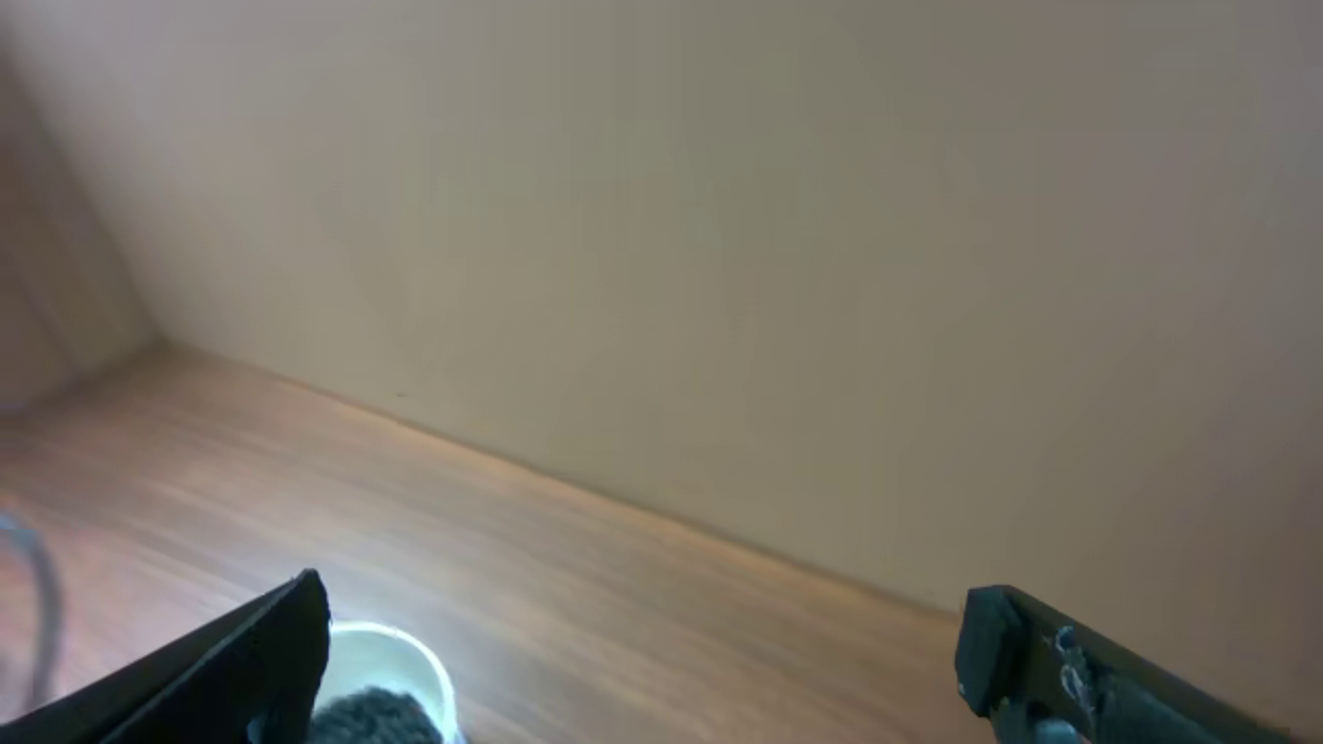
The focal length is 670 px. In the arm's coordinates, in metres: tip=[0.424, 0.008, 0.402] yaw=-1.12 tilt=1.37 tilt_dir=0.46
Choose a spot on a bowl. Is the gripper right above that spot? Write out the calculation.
Bowl: pixel (393, 662)
Where the gripper would land: below the picture
Gap right in the picture ≈ -0.191 m
Gap up in the picture ≈ 0.193 m
Picture right, in the arm's axes = (cos(yaw), sin(yaw)) = (cos(-1.12), sin(-1.12)) = (0.436, -0.900)
Picture up, in the arm's axes = (-sin(yaw), cos(yaw)) = (0.900, 0.436)
Move = gap right × picture right + gap up × picture up = -0.191 × (0.436, -0.900) + 0.193 × (0.900, 0.436) = (0.090, 0.256) m
Goal = tip + move = (0.424, 0.008) + (0.090, 0.256) = (0.514, 0.264) m
Length of the move = √(0.090² + 0.256²) = 0.271 m
Lined up (within 0.02 m)? 0.271 ≥ 0.02, so no
